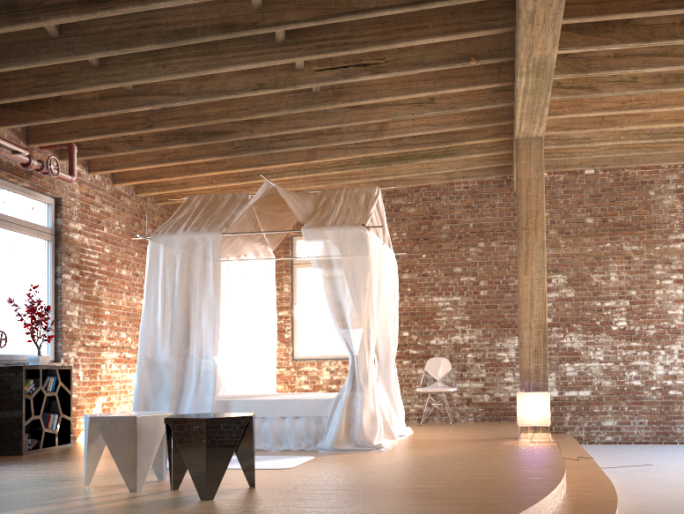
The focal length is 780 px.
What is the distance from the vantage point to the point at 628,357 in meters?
10.1

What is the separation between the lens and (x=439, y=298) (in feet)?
35.2

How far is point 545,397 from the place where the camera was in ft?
24.2

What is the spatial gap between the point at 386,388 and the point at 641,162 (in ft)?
15.5

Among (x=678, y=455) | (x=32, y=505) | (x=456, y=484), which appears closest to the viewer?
(x=32, y=505)

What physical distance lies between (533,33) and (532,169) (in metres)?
2.58

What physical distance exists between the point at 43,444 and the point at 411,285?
519cm

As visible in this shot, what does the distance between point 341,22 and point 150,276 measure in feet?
10.1

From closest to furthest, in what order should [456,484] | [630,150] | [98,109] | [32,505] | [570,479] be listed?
1. [32,505]
2. [456,484]
3. [570,479]
4. [98,109]
5. [630,150]

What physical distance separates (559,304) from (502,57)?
15.1 ft

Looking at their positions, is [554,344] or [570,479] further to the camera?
[554,344]

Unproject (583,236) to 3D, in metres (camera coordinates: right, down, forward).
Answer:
(3.25, -0.27, 10.42)

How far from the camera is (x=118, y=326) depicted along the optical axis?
9.85 metres

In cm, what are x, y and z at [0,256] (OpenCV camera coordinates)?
(-335, 1, 785)

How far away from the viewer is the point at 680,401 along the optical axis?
388 inches

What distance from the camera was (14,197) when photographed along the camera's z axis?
26.7 ft

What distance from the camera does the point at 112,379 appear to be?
9606 millimetres

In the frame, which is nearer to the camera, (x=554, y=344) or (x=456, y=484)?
(x=456, y=484)

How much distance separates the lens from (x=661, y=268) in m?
10.1

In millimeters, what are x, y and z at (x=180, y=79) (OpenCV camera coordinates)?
(-1459, -1585, 7331)

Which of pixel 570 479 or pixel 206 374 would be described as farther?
pixel 206 374

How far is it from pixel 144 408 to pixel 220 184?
3638 millimetres

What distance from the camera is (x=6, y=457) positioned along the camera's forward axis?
720 cm
